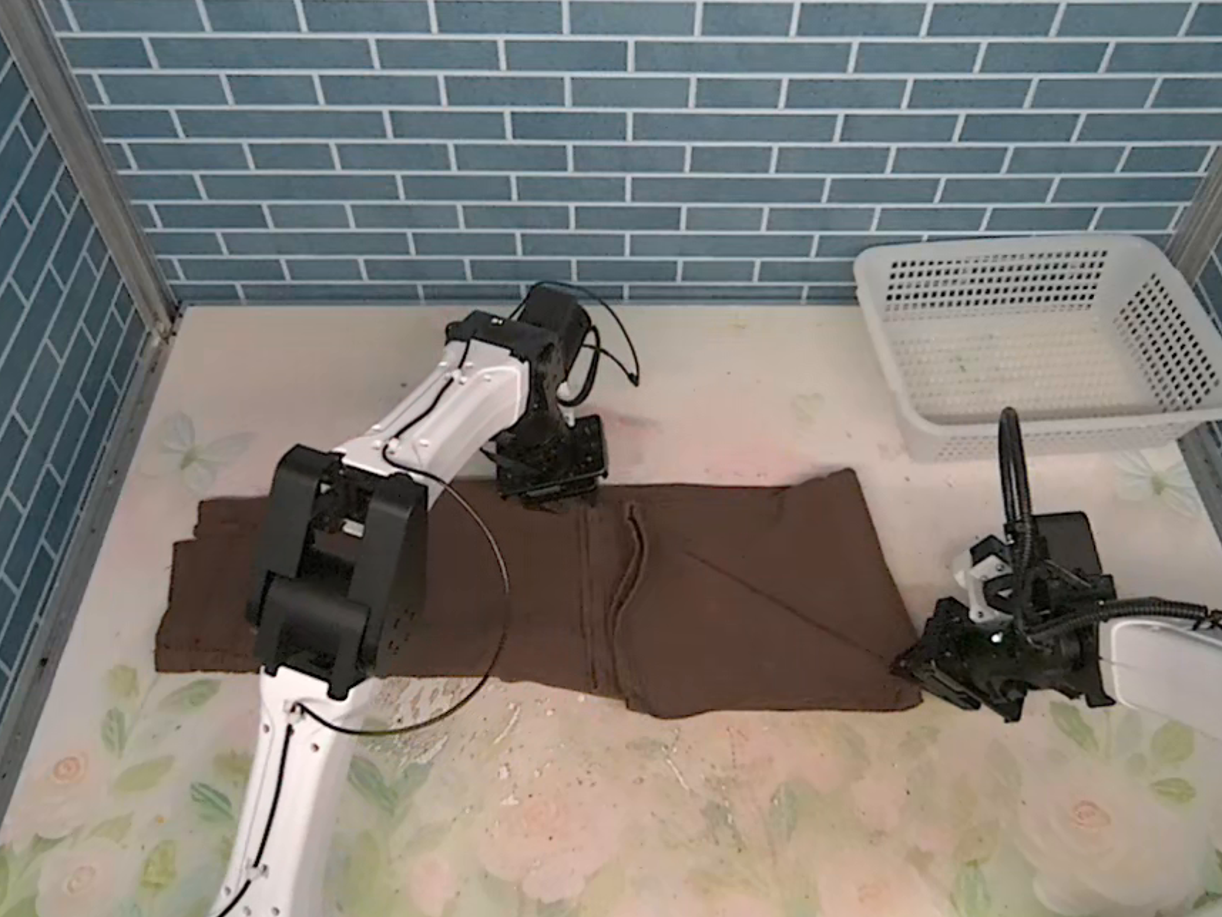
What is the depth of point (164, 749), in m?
0.901
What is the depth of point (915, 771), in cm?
89.2
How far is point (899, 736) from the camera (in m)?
0.909
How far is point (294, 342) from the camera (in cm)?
122.1
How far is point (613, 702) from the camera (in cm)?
91.7
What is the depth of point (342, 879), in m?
0.831
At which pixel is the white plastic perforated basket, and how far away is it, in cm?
(990, 348), 119.9 cm
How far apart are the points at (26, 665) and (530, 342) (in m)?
0.614
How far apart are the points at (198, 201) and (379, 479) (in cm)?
67.2
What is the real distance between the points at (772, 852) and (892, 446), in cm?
44.2
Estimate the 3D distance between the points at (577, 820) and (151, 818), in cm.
35.0
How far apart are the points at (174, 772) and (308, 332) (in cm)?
51.3
